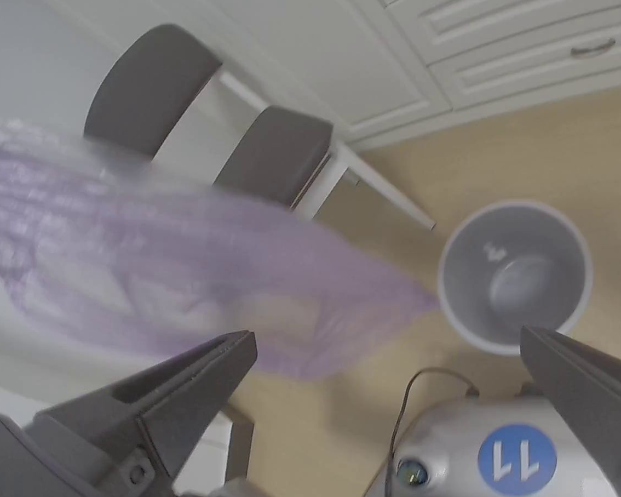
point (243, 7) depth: 52.4 cm.
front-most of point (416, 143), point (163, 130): Point (163, 130).
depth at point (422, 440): 35.4 cm.
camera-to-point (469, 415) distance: 33.0 cm.
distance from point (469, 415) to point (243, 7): 89.6 cm.
